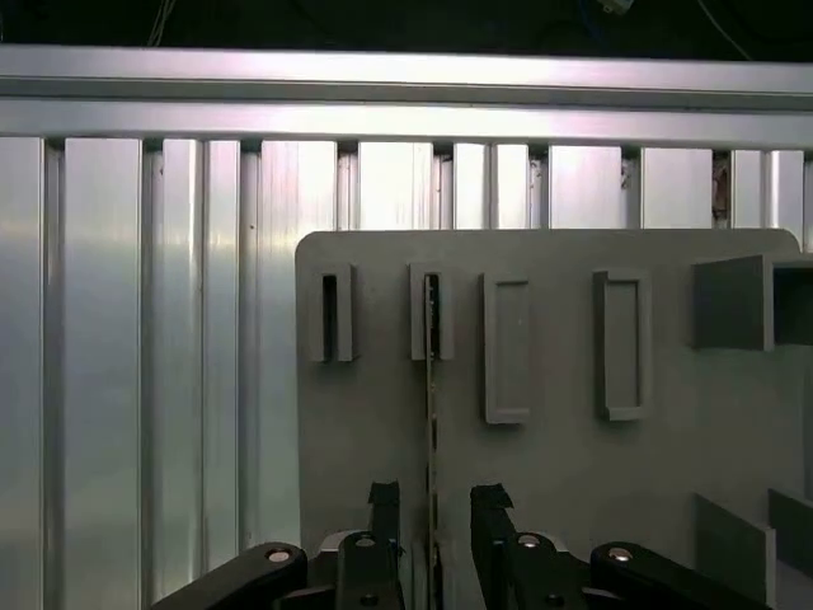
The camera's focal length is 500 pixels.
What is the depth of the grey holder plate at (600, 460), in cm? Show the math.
Real span ≈ 20.7 cm
Opposite edges: (300, 422), (802, 413)
Apparent span = √((802 − 300)² + (422 − 413)²) = 502 px
Depth = focal length × real span / apparent span = 500 × 20.7 / 502 = 20.6 cm
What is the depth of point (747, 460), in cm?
20.5
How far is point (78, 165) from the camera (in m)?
0.204
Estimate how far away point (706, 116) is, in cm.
21.2
